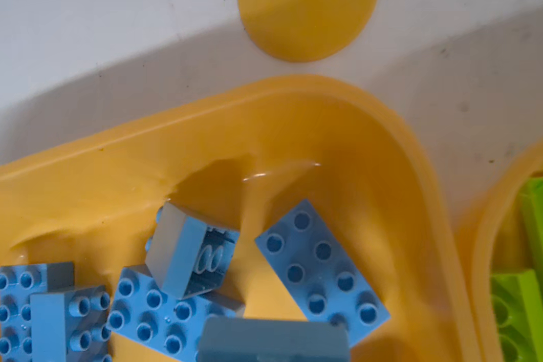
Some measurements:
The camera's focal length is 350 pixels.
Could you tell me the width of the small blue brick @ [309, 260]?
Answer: 3cm.
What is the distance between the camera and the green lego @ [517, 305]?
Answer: 14cm.
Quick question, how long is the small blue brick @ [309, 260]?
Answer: 6cm.
